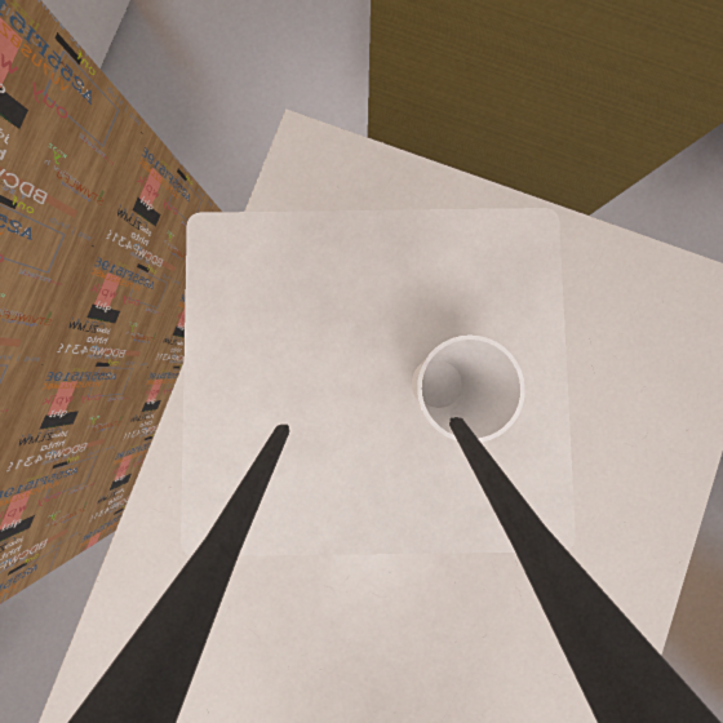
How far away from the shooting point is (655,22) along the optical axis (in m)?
0.319

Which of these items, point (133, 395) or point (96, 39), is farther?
point (96, 39)

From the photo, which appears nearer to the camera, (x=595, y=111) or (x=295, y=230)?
(x=295, y=230)

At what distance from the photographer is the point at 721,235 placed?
1038mm

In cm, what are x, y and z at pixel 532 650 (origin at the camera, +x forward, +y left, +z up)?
(24.5, -16.1, -27.1)

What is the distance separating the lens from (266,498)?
0.824 ft

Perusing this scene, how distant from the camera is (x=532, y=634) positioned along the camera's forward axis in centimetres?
24.6

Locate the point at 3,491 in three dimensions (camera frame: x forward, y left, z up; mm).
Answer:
(385, 529, -192)

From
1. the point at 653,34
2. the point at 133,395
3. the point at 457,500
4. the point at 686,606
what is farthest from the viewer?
the point at 686,606

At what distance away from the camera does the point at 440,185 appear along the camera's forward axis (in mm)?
267

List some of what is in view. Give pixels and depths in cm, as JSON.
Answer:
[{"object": "cup", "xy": [470, 386], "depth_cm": 23.8}]

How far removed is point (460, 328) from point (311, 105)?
1.331 metres

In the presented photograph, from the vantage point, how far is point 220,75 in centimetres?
107.2

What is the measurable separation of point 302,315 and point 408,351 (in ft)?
0.365

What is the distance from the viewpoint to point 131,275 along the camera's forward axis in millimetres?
455

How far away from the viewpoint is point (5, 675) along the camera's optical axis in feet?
3.152

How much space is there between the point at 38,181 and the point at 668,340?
0.714 metres

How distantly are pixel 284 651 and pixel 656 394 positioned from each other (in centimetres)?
43.5
